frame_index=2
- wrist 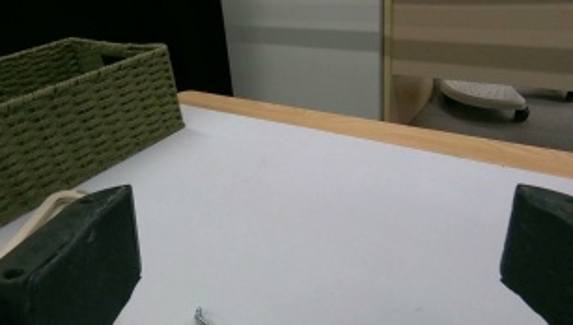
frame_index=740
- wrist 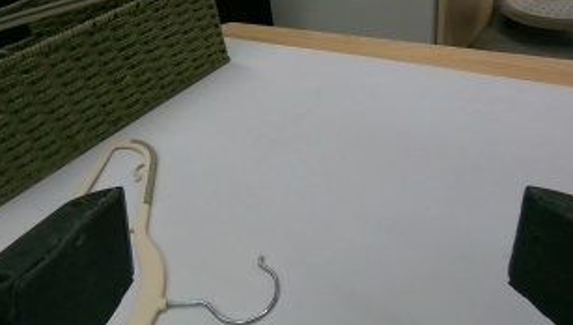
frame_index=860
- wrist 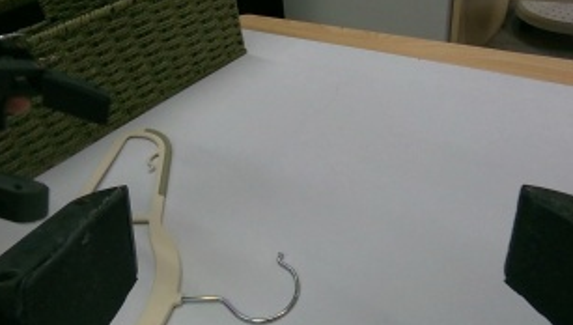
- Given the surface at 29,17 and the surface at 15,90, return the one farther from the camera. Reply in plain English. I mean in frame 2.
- I'd go with the surface at 29,17.
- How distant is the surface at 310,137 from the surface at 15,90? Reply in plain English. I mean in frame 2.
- About 47.7 centimeters apart.
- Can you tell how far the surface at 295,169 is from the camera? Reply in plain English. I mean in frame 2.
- 47.0 centimeters, roughly.
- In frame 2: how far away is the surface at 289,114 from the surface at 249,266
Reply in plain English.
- I'd say 35.4 centimeters.
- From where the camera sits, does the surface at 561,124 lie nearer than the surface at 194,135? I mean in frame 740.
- yes
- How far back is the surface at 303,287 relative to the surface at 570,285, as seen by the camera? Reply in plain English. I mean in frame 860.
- The surface at 303,287 is farther by 18.2 centimeters.
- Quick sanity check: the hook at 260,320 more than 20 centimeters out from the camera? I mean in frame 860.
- yes
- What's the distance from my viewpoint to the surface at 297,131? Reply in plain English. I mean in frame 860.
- 39.5 centimeters, roughly.
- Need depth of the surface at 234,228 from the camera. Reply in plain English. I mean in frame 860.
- About 30.7 centimeters.
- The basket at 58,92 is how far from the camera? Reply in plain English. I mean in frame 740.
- Roughly 41.0 centimeters from the viewpoint.
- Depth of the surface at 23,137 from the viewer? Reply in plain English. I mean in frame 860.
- Estimated at 38.3 centimeters.
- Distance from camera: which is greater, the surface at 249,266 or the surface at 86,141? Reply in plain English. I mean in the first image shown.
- That's the surface at 86,141.
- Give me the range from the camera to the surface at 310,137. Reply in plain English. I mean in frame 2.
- Close to 53.5 centimeters.
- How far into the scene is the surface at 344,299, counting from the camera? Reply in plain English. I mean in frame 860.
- About 24.5 centimeters from the camera.
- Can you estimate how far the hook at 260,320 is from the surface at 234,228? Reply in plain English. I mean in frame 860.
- 8.3 centimeters or so.
